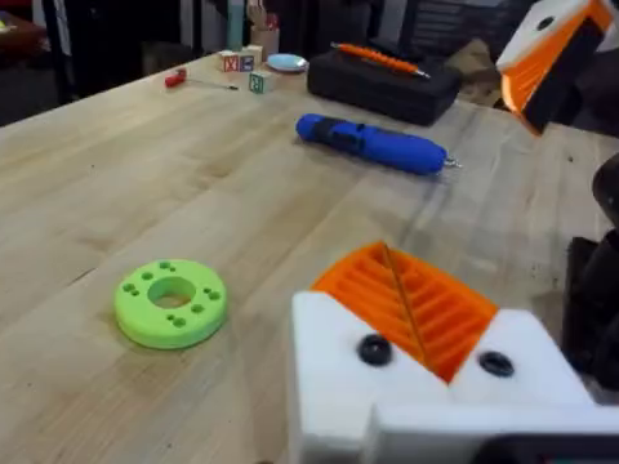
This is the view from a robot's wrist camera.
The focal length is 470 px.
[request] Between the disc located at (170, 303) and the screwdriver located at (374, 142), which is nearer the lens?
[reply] The disc.
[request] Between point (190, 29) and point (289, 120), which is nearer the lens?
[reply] Point (289, 120).
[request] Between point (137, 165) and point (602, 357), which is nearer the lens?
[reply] Point (602, 357).
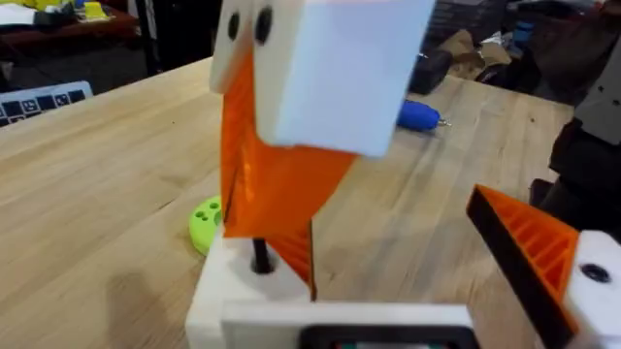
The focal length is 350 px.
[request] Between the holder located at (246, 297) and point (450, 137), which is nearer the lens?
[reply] The holder located at (246, 297).
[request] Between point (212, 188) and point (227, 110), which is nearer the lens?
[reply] Point (227, 110).
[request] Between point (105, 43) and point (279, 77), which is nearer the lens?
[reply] Point (279, 77).
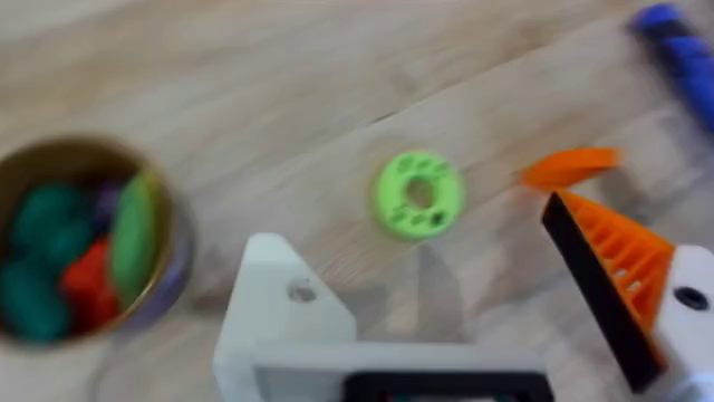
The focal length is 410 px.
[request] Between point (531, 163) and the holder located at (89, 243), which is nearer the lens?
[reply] The holder located at (89, 243).
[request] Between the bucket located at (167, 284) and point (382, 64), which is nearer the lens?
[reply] The bucket located at (167, 284).
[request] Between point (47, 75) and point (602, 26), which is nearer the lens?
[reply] Point (47, 75).
